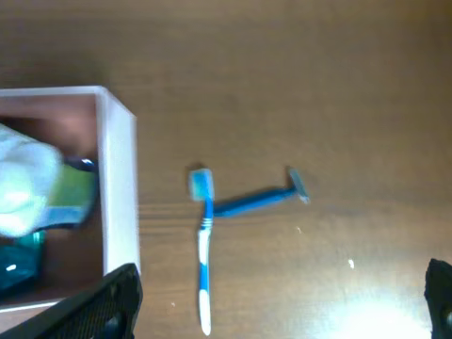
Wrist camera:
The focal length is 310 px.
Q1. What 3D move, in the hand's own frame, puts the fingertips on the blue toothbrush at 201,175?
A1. left: 88 millimeters, down: 91 millimeters, forward: 261 millimeters

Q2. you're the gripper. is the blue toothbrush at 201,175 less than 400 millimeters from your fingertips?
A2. yes

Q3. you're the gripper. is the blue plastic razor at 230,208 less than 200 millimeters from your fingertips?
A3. no

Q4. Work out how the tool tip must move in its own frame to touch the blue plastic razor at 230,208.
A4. left: 53 millimeters, down: 128 millimeters, forward: 247 millimeters

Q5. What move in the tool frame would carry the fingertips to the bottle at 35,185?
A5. left: 196 millimeters, down: 45 millimeters, forward: 148 millimeters

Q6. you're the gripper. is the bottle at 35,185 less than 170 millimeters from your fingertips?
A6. no

